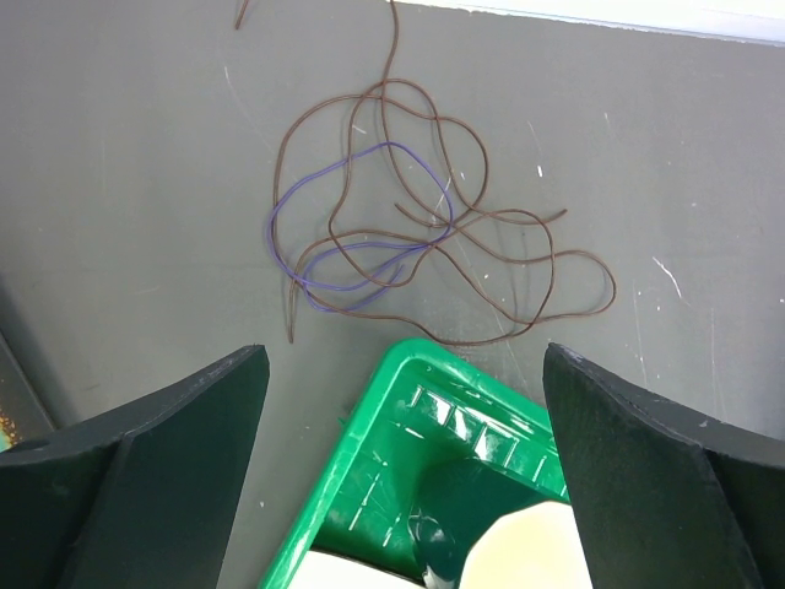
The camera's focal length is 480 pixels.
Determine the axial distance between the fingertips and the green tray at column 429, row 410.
About 65 millimetres.
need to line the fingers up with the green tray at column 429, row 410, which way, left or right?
Right.
